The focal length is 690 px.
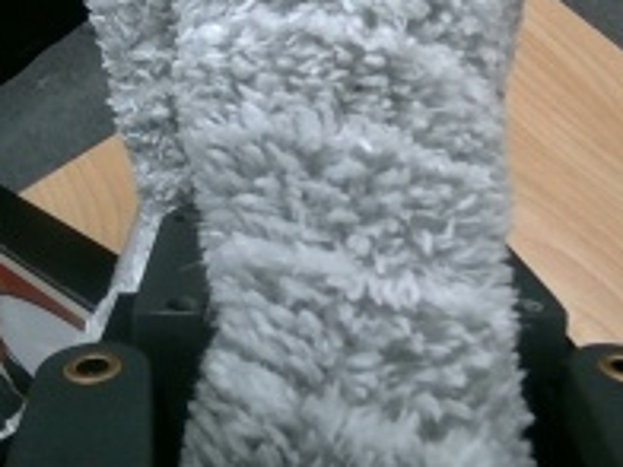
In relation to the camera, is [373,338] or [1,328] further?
[1,328]

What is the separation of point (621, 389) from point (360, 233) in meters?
0.03

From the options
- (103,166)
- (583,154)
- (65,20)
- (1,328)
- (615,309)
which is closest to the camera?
(1,328)

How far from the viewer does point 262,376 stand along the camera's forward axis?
0.225 ft

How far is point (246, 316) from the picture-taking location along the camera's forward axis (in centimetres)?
7.1

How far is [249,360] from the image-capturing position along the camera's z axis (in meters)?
0.07

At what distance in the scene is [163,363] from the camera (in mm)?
74

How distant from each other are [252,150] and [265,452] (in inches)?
1.17

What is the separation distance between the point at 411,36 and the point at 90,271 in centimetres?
11.0

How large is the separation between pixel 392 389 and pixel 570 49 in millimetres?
467

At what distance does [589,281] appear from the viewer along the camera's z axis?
403 millimetres

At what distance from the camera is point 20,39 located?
48.61 inches

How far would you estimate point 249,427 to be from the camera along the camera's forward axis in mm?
68

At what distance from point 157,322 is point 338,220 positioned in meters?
0.02

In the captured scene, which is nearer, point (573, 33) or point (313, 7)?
point (313, 7)

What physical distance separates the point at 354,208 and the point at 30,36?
4.389 ft

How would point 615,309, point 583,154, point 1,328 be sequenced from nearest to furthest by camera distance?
1. point 1,328
2. point 615,309
3. point 583,154

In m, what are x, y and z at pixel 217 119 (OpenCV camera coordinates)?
(-0.010, -0.012, 0.071)

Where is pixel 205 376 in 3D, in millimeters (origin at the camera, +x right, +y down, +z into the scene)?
(-11, 15, 72)

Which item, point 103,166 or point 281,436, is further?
point 103,166

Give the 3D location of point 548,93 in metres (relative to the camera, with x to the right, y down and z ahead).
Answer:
(0.155, -0.093, 0.466)

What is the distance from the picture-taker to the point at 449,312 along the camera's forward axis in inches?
2.67

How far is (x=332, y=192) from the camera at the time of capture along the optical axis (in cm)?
6.8
